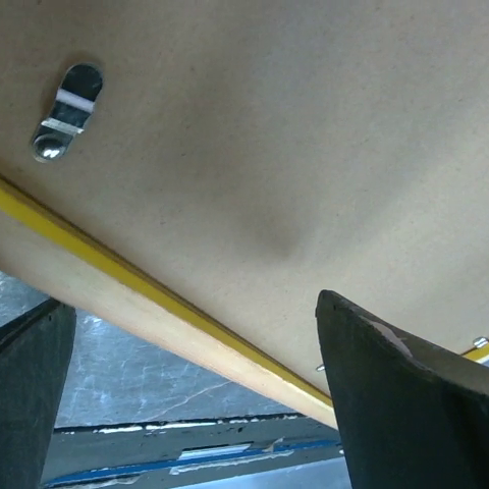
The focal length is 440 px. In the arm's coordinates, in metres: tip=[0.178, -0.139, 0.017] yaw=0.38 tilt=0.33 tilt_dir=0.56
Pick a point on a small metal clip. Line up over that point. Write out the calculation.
Small metal clip: at (61, 126)
Spot straight below the gripper: (185, 280)
Gap right in the picture: about -0.027 m
Gap up in the picture: about 0.067 m
Picture right, in the arm's axes = (cos(yaw), sin(yaw)) = (cos(0.38), sin(0.38)) = (0.929, 0.371)
Picture up, in the arm's axes = (-sin(yaw), cos(yaw)) = (-0.371, 0.929)
Move = gap right * picture right + gap up * picture up = -0.027 * (0.929, 0.371) + 0.067 * (-0.371, 0.929) = (-0.050, 0.052) m
Goal = tip + move = (0.178, -0.139) + (-0.050, 0.052) = (0.128, -0.087) m
Length of the move = sqrt((-0.050)^2 + 0.052^2) = 0.072 m
Lined up already (within 0.02 m)? 0.072 >= 0.02, so no
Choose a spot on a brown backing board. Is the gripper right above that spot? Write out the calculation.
Brown backing board: at (362, 148)
Spot straight below the gripper: (185, 280)
Gap right in the picture: about 0.058 m
Gap up in the picture: about 0.043 m
Picture right, in the arm's axes = (cos(yaw), sin(yaw)) = (cos(0.38), sin(0.38)) = (0.929, 0.371)
Picture up, in the arm's axes = (-sin(yaw), cos(yaw)) = (-0.371, 0.929)
Move = gap right * picture right + gap up * picture up = 0.058 * (0.929, 0.371) + 0.043 * (-0.371, 0.929) = (0.038, 0.061) m
Goal = tip + move = (0.178, -0.139) + (0.038, 0.061) = (0.216, -0.078) m
Length of the move = sqrt(0.038^2 + 0.061^2) = 0.072 m
Lined up (within 0.02 m)? 0.072 >= 0.02, so no
